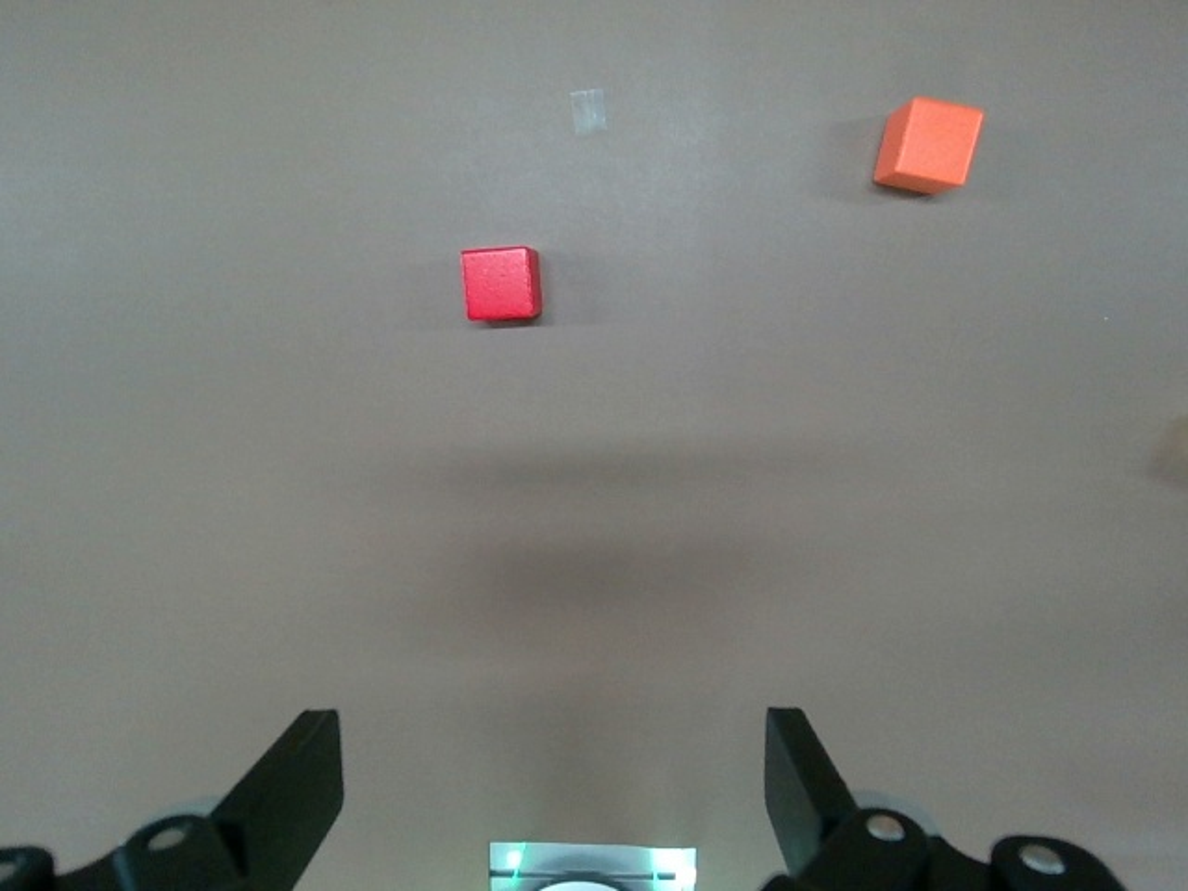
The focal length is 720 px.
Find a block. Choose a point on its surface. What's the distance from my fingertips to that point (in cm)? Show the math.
Where the fingertips would meet: at (554, 725), depth ≈ 16.4 cm
Block: at (930, 138), depth ≈ 49.0 cm
Ahead = object depth − fingertip depth = 49.0 − 16.4 = 32.6 cm
Right of the fingertips ≈ 23.8 cm
Down from the fingertips ≈ -27.9 cm
Total distance = √(ahead² + right² + down²) = √(32.6² + 23.8² + (-27.9)²) = 49.1 cm
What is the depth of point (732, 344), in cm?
56.6
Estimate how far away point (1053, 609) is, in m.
0.61
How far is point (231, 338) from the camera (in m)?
0.58
